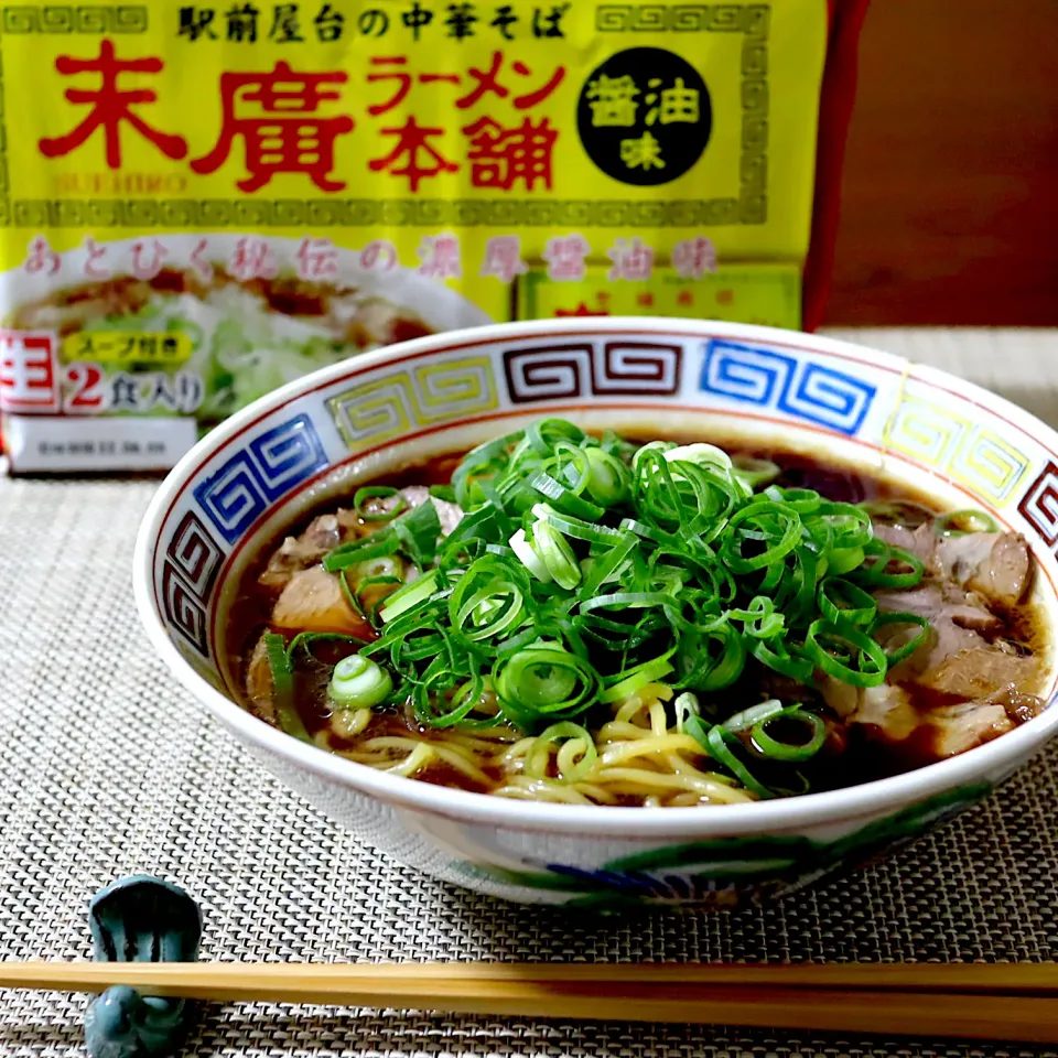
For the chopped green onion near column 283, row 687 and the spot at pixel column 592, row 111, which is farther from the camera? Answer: The spot at pixel column 592, row 111.
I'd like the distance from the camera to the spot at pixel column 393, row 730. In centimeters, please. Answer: 34.5 cm.
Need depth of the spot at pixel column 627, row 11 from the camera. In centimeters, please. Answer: 44.4 cm.
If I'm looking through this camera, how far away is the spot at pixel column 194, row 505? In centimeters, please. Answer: 36.4 cm.
